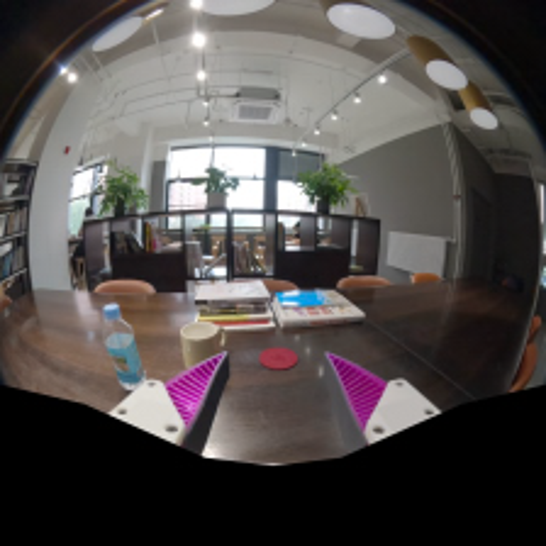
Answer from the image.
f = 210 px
[request] Tell me the distance from the viewpoint to the small red round coaster at (279, 359).
[reply] 453mm.
[request] The spot at (276, 301) and the spot at (186, 145): how much farther off is the second one?
[reply] 4358mm.
[request] The dark wooden table at (415, 342) is how far from the camera?
[reply] 483mm.
[request] Is the spot at (330, 298) set back farther from the camera than the spot at (145, 244)?
[reply] No.
[request] Given the spot at (254, 337) and the spot at (127, 352), return the one closer to the camera.
[reply] The spot at (127, 352).
[request] For this image, determine the depth of the spot at (120, 201).
[reply] 1475mm.
[request] Measure how far the spot at (254, 337) and the small red round coaster at (279, 359) are from each other.
[reply] 121mm.
